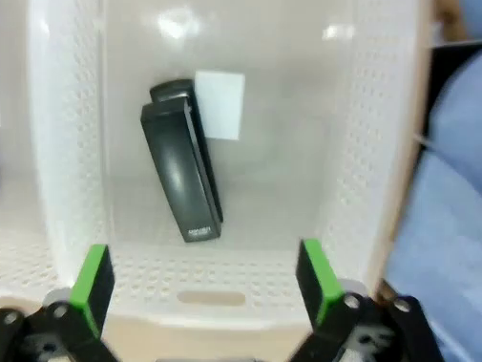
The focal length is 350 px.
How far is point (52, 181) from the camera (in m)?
0.202
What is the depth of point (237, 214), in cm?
28.2
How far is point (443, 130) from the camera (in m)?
0.254
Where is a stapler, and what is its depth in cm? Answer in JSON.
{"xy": [182, 173], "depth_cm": 22.0}
